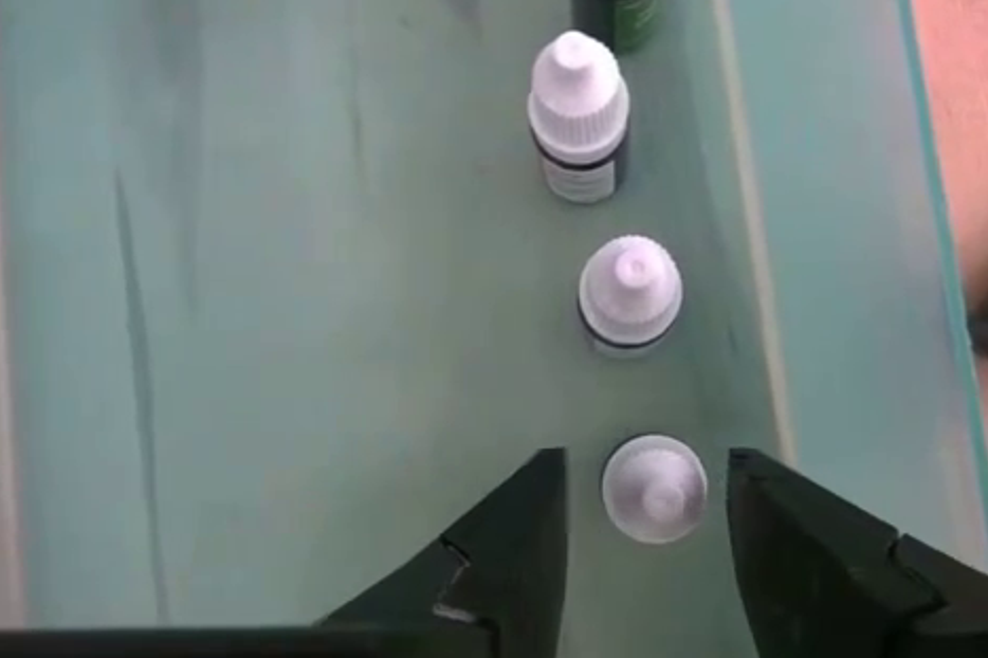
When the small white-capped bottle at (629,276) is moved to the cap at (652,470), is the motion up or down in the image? Down.
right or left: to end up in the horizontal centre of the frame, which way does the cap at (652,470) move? Left.
